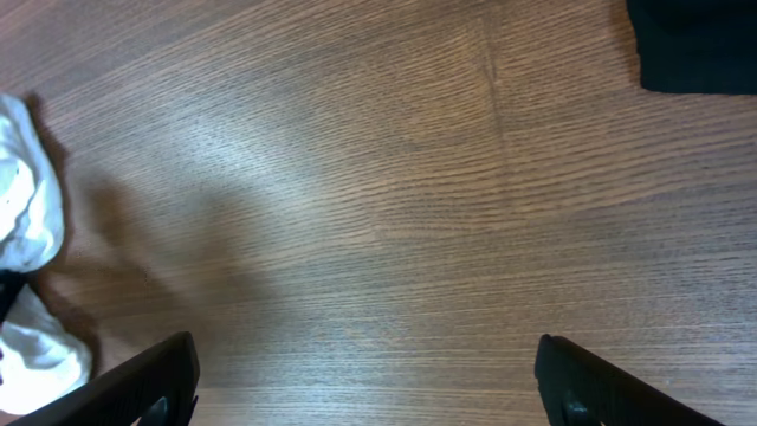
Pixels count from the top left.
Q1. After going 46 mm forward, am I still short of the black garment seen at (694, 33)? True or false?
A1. True.

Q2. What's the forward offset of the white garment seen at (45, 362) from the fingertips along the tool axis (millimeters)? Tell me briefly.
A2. I'd say 155 mm.

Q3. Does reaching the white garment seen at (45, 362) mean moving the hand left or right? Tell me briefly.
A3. Left, judging by the image.

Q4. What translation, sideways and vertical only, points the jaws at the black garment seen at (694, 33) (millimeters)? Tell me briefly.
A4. Jog 130 mm to the right and 73 mm up.

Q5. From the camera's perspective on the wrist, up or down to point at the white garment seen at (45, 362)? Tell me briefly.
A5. Down, as the camera sees it.

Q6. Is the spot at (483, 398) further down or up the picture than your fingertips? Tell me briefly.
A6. In the picture, the spot at (483, 398) appears further down.

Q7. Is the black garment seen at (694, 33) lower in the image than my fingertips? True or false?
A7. False.

